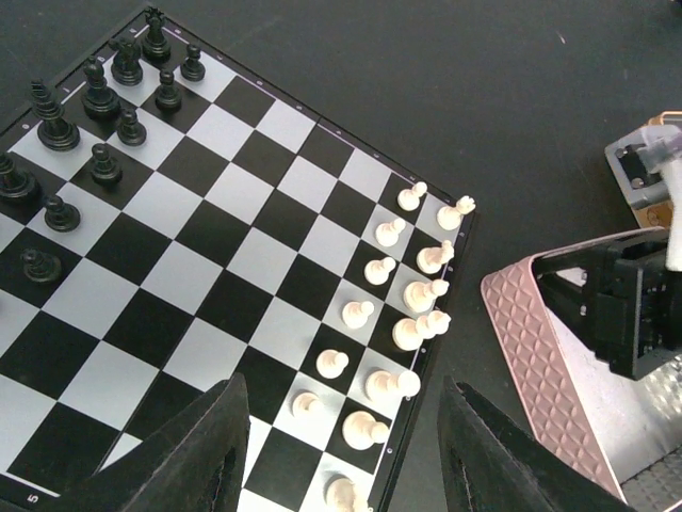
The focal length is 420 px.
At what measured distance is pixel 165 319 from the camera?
0.715 ft

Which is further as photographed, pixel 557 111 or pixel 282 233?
pixel 557 111

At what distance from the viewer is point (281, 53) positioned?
328mm

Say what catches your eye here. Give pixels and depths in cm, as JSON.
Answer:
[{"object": "board", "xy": [213, 268], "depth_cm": 23.6}]

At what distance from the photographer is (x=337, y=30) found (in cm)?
35.8

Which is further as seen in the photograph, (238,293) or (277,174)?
(277,174)

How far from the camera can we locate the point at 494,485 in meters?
0.062

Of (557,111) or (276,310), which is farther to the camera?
(557,111)

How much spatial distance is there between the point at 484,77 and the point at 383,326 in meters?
0.289

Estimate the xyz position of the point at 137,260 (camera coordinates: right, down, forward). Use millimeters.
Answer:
(-110, 1, 223)

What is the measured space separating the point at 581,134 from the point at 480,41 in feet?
0.472

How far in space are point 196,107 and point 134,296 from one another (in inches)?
5.04

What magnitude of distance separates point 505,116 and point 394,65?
0.392ft

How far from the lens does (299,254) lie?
0.257 meters

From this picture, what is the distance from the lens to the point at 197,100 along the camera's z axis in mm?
269

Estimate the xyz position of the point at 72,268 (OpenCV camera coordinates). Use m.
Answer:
(-0.137, 0.005, 0.211)

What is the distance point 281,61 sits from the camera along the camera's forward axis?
1.065ft

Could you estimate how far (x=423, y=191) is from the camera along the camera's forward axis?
281mm
